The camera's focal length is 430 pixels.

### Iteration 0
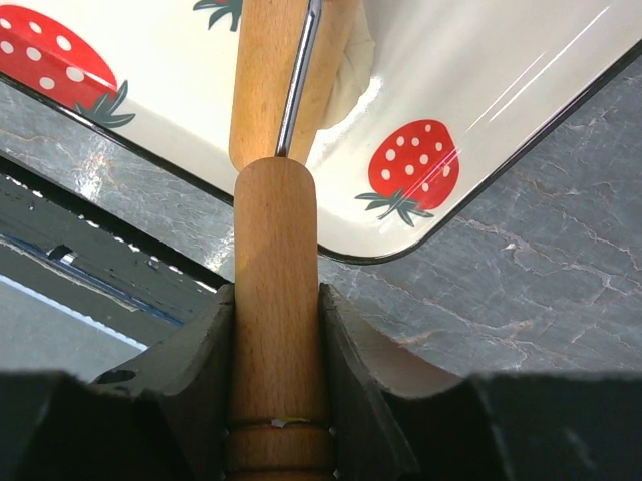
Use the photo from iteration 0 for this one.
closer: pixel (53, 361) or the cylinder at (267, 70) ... the cylinder at (267, 70)

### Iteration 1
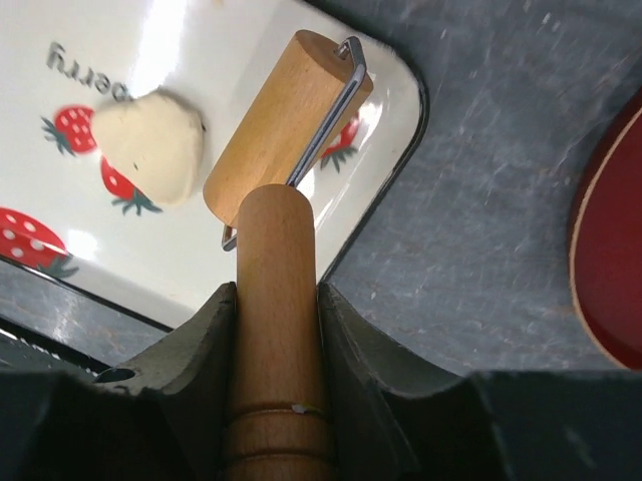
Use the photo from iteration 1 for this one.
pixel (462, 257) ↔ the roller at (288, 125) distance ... 0.196 meters
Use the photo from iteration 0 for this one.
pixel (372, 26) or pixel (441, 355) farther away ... pixel (441, 355)
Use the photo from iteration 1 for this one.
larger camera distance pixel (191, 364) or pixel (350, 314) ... pixel (350, 314)
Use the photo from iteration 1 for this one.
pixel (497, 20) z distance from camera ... 0.254 meters
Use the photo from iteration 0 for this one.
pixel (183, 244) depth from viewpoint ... 0.301 meters
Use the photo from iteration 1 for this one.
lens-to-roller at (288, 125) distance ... 0.180 meters
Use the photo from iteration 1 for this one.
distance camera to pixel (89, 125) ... 0.280 meters
